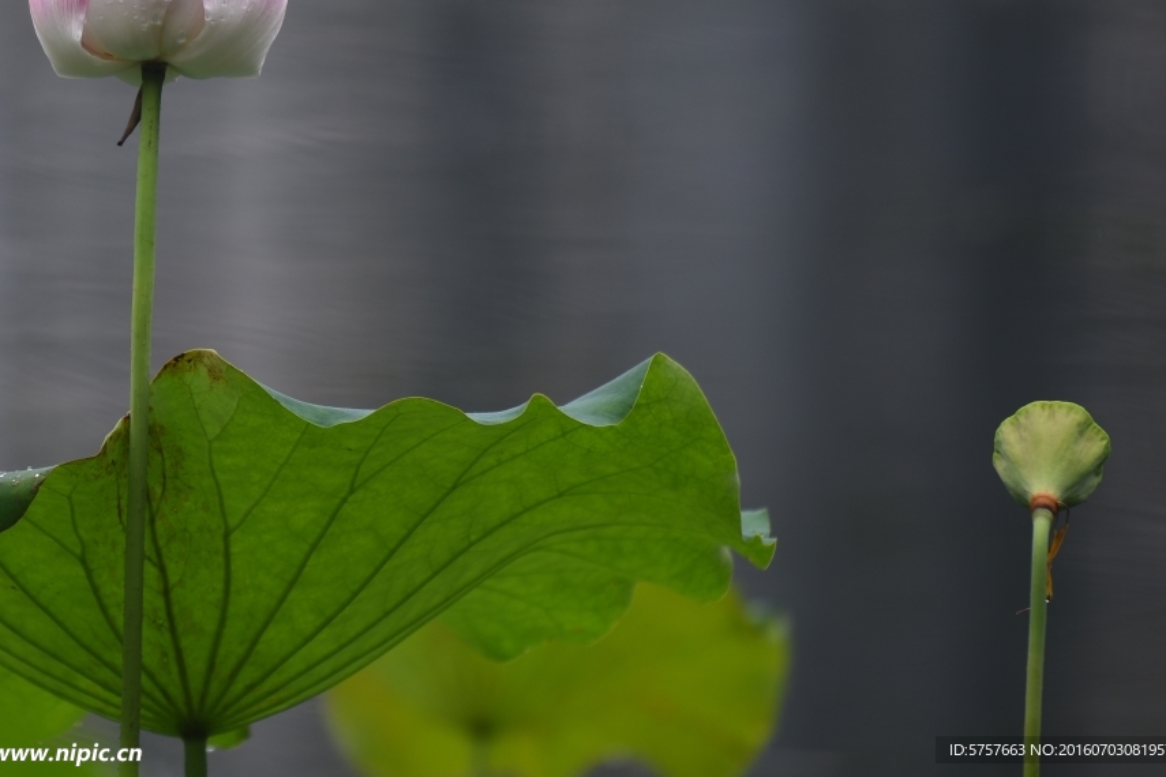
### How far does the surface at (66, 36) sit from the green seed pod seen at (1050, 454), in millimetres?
~368 millimetres

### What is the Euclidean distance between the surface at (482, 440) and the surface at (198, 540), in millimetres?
~112 millimetres

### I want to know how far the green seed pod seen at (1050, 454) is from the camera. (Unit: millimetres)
~569 millimetres

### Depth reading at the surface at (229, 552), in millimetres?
~612 millimetres

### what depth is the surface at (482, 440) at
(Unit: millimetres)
~608 millimetres

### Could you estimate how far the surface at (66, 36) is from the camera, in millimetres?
~554 millimetres

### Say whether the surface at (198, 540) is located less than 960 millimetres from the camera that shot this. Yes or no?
yes

